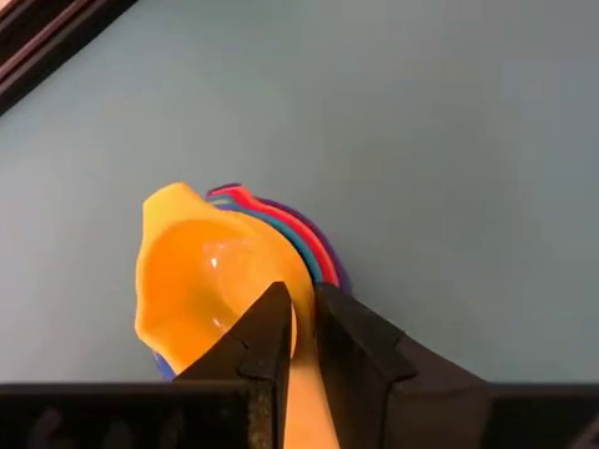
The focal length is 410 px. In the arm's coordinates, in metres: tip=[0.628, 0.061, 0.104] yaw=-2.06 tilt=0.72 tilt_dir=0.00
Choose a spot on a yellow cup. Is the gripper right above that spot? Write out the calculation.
Yellow cup: at (206, 281)
Going straight down, the gripper lands at: (361, 317)
Error right in the picture ≈ -0.031 m
Error up in the picture ≈ 0.007 m
Picture right, in the arm's axes = (cos(yaw), sin(yaw)) = (cos(-2.06), sin(-2.06)) = (-0.470, -0.883)
Picture up, in the arm's axes = (-sin(yaw), cos(yaw)) = (0.883, -0.470)
Move = error right × picture right + error up × picture up = -0.031 × (-0.470, -0.883) + 0.007 × (0.883, -0.470) = (0.021, 0.024) m
New position = tip + move = (0.628, 0.061) + (0.021, 0.024) = (0.649, 0.085) m
Distance to move = √(0.021² + 0.024²) = 0.032 m
Lined up (within 0.02 m)? 0.032 ≥ 0.02, so no
